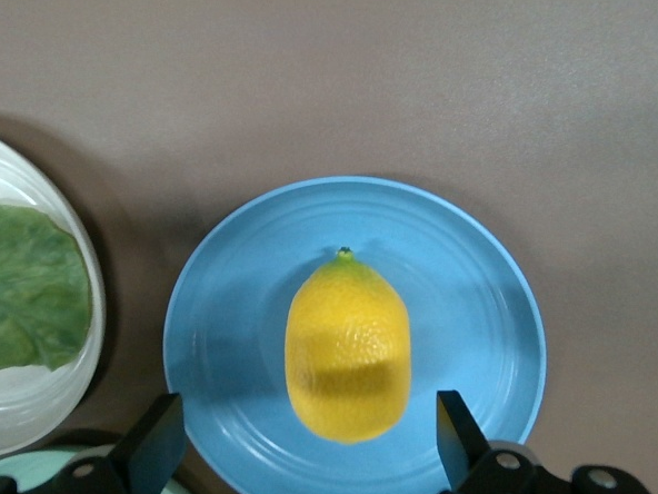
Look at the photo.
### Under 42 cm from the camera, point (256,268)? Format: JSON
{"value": true}

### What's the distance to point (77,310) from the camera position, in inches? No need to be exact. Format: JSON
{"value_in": 10}

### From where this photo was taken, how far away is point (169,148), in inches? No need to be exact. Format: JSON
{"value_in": 9}

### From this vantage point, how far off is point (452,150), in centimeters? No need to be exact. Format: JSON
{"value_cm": 22}

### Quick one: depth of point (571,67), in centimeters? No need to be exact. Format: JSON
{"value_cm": 21}

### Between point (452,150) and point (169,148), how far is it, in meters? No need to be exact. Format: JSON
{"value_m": 0.16}

